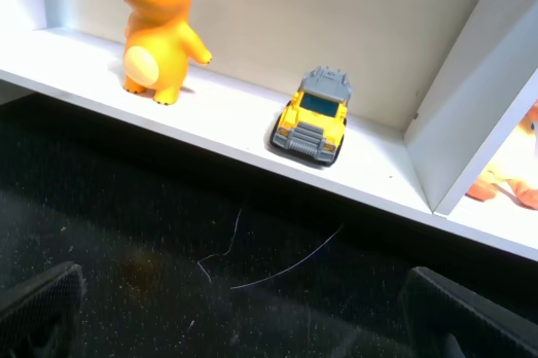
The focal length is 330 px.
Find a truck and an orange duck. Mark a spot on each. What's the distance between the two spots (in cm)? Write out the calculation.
Truck: pixel (314, 113), depth ≈ 29.5 cm
Orange duck: pixel (154, 51), depth ≈ 31.4 cm
Difference across the image ≈ 15.8 cm
Depth difference = 31.4 − 29.5 = 1.9 cm
Straight-line distance = √(difference across the image² + depth difference²) = √(15.8² + 1.9²) = 15.9 cm
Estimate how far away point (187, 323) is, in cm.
25.4
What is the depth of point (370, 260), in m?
0.359
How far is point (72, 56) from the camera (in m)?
0.415
